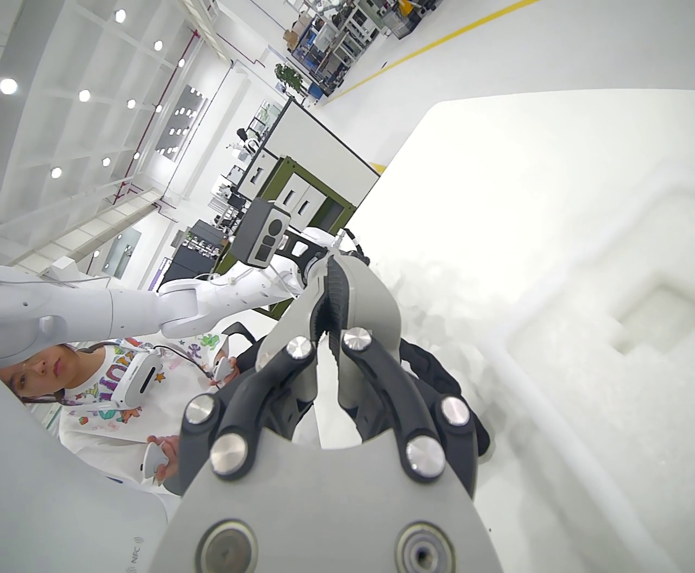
Which one is more in the foreground, the point at (140, 42) or the point at (147, 370)?
point at (147, 370)
How far back from the lens is the point at (270, 368) in centimeters?
7.9
Judging from the image, how far is the point at (151, 389) from the point at (270, 368) in centimeters?
86.3
Work out which of the point at (329, 462) and the point at (382, 41) is closer to the camera.
point at (329, 462)
I'd like to know the distance between the point at (147, 370) and the point at (213, 437). Measure in centimeters.
84.3
Could you work out the distance between the point at (329, 462) and the point at (140, 42) in centimeters?
654.0
Which one is less deep in the scene, the point at (213, 437) or the point at (151, 389)?
point at (213, 437)
